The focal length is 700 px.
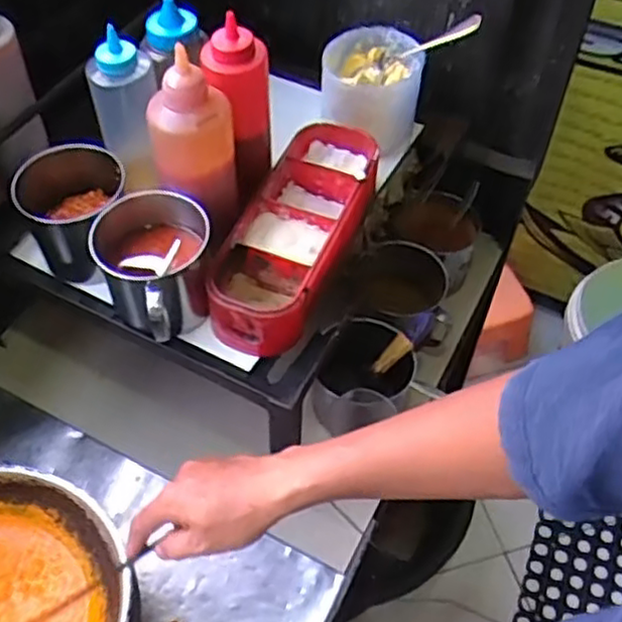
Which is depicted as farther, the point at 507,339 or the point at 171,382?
the point at 507,339

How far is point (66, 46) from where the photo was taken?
94.9cm

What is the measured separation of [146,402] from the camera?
999 millimetres

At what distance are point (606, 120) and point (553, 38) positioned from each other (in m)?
0.556

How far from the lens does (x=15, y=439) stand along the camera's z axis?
37.72 inches

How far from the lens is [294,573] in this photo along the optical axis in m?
0.858

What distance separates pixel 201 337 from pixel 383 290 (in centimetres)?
34.9

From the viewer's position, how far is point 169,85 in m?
0.678

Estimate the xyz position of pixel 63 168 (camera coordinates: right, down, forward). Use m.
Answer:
(-0.285, -0.163, 0.799)

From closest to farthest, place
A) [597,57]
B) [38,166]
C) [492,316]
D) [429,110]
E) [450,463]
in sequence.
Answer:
[450,463]
[38,166]
[429,110]
[597,57]
[492,316]

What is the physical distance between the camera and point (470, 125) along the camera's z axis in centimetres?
106.5

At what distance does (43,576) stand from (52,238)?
1.190ft

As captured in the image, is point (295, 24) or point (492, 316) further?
point (492, 316)

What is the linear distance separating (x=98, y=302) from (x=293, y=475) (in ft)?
1.386

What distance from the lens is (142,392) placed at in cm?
99.6

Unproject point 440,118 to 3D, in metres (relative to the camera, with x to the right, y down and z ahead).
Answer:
(0.188, -0.282, 1.049)

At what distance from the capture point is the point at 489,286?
1.142 meters

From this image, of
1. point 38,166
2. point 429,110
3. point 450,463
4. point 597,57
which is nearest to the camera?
point 450,463

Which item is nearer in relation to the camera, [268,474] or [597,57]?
[268,474]

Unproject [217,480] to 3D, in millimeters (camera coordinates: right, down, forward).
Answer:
(-68, 124, 508)

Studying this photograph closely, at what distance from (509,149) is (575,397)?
77.7 cm

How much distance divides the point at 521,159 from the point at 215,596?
0.754 metres

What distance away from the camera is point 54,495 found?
0.721 m
